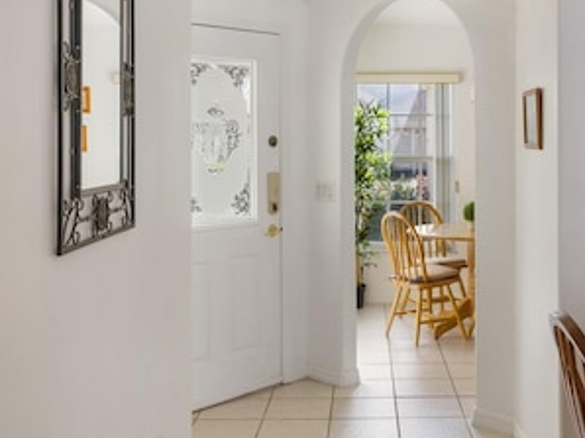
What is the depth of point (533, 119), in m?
3.07
